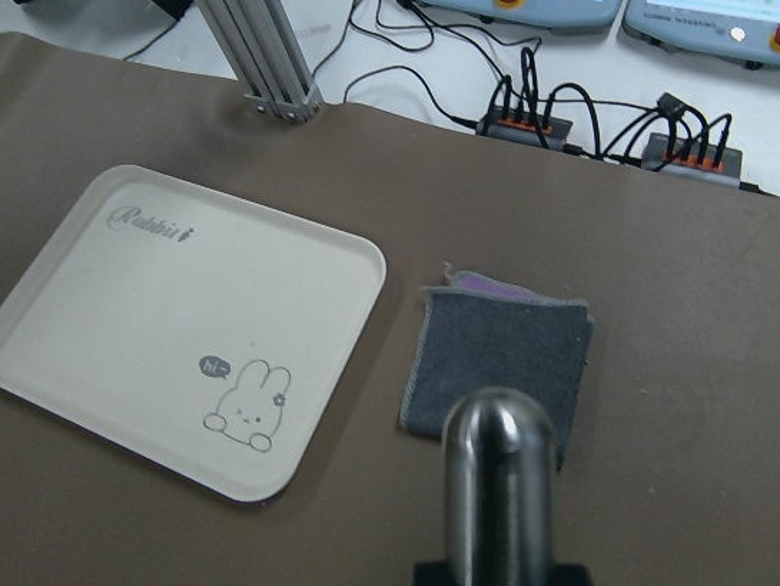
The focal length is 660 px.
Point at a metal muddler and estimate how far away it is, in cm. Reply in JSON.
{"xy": [500, 450], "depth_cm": 12.5}
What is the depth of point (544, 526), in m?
0.124
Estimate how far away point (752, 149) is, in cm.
68.7
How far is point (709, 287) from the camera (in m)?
0.514
